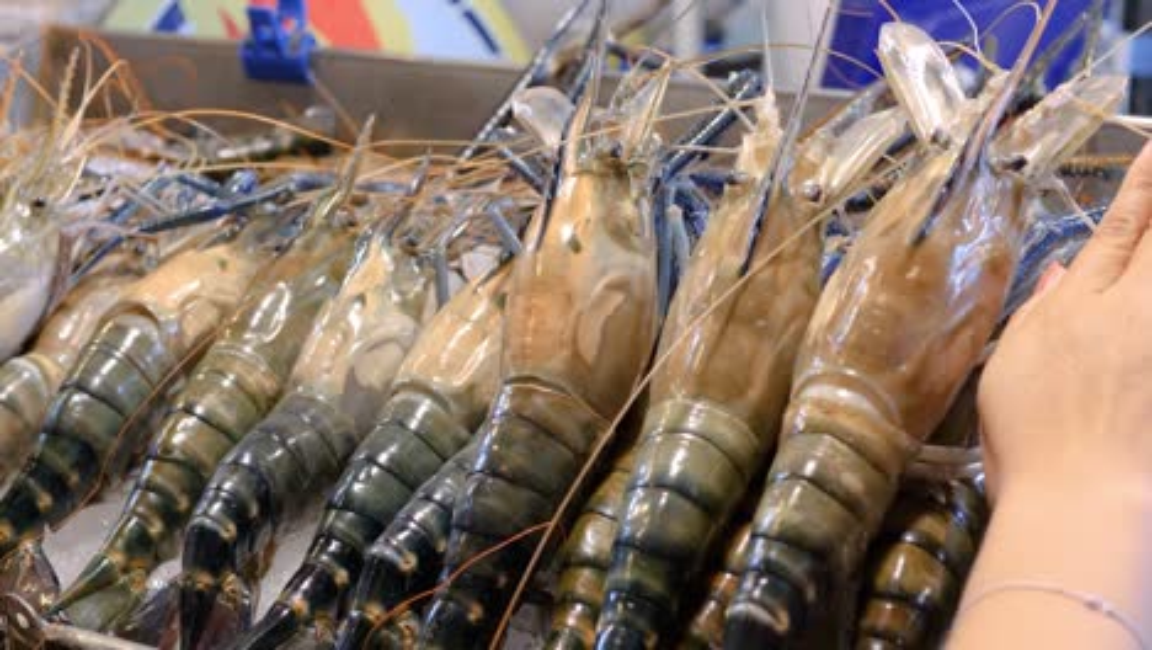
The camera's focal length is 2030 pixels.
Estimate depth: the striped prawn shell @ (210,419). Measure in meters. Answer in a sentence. It's about 0.816 metres away.
